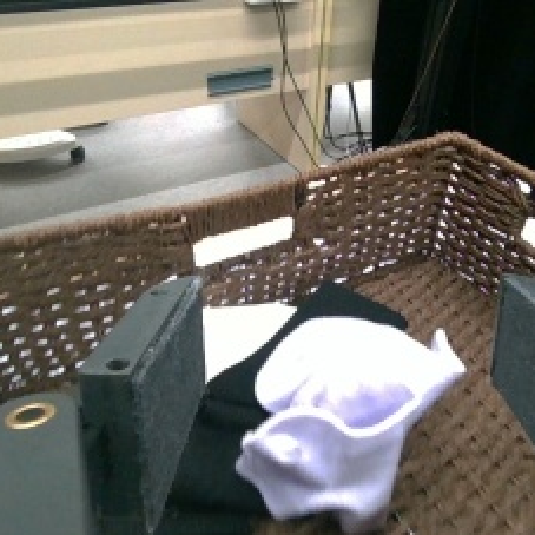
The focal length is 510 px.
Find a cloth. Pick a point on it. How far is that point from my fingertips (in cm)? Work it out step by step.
Where the fingertips would meet: at (341, 317), depth ≈ 11.4 cm
Cloth: at (349, 382), depth ≈ 27.2 cm
Ahead = object depth - fingertip depth = 27.2 - 11.4 = 15.8 cm
Right of the fingertips ≈ 1.8 cm
Down from the fingertips ≈ 4.6 cm
Distance = √(ahead² + right² + down²) = √(15.8² + 1.8² + 4.6²) = 16.6 cm
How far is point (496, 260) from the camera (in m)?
0.409
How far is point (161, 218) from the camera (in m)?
0.315
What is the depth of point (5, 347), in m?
0.309
